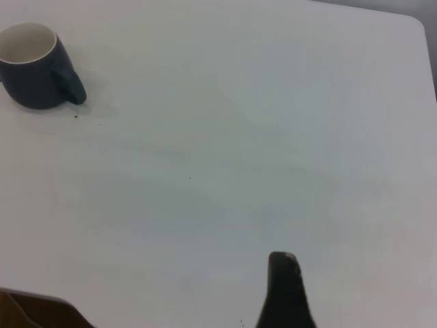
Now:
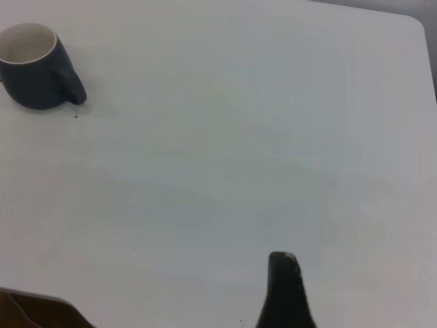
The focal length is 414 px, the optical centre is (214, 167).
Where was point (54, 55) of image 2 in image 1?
[54, 55]
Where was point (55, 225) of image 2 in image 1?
[55, 225]
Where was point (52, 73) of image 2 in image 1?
[52, 73]
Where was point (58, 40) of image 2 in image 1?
[58, 40]
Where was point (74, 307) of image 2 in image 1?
[74, 307]
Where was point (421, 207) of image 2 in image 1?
[421, 207]
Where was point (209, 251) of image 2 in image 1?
[210, 251]
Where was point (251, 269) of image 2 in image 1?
[251, 269]
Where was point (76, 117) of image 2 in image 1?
[76, 116]
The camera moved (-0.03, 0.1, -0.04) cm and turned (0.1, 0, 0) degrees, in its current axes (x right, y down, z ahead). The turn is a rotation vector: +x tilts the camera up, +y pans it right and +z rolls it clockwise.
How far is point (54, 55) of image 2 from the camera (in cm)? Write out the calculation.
Match in image 1: (54, 55)
Lens distortion: small
Without the rotation = (54, 55) rotated by (-0.1, 0, 0) degrees = (54, 56)
Disparity in y = 56 - 55 = 1 px, too small to triangulate
Estimated depth ~ 53.1 cm
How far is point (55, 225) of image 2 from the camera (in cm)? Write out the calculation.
Match in image 1: (55, 225)
Lens distortion: small
Without the rotation = (55, 225) rotated by (-0.1, 0, 0) degrees = (55, 226)
Disparity in y = 226 - 225 = 1 px, too small to triangulate
Estimated depth ~ 49.6 cm
